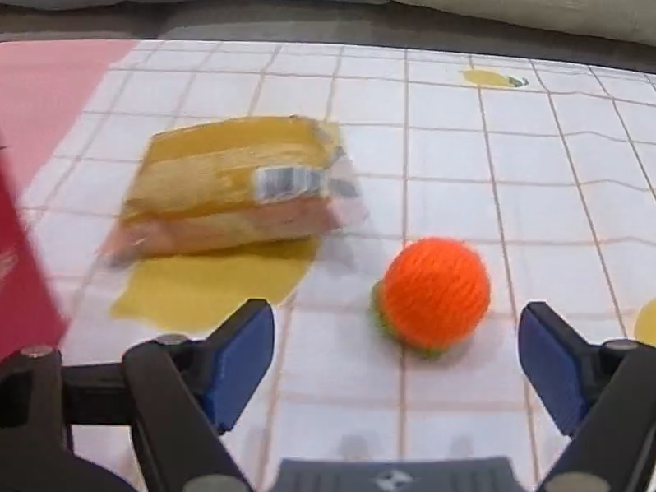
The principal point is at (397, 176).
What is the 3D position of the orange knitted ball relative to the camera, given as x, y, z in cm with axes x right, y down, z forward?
[1.5, 4.5, 22.6]

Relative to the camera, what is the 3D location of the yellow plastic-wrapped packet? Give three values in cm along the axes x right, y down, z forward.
[-7.0, 0.9, 26.2]

